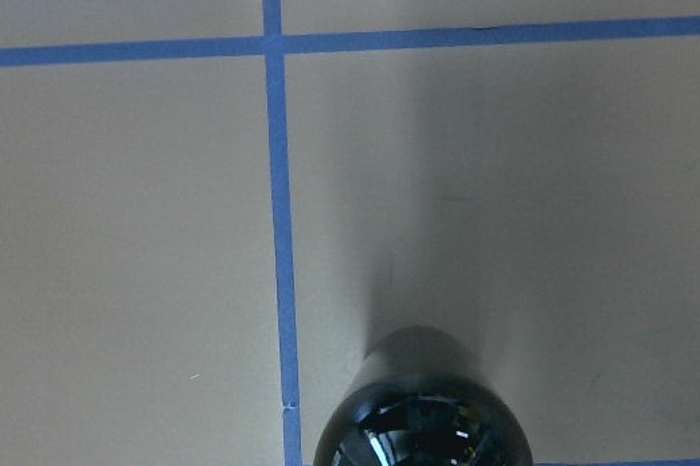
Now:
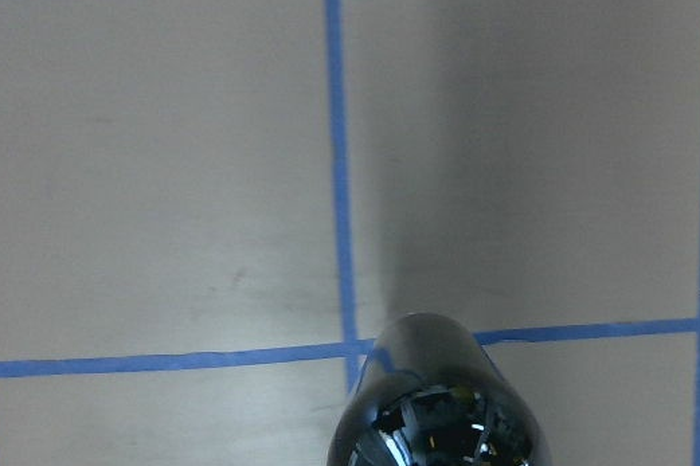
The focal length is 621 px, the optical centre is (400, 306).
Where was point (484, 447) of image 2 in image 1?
moved
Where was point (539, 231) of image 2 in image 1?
out of view
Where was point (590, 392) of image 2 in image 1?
out of view
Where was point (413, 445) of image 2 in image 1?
moved
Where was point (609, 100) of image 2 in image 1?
out of view
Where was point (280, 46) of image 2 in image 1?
[665, 118]
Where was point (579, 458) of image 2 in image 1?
out of view
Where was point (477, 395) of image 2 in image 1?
moved
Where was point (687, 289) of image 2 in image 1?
out of view
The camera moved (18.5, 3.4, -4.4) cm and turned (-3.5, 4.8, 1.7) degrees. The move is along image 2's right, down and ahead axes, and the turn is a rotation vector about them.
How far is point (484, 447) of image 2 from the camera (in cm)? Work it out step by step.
In image 1: it moved, so can't triangulate
Depth by eye ≈ 17.8 cm
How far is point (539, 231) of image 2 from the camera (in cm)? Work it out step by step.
In image 1: out of view, so can't triangulate
Depth by eye ≈ 40.9 cm
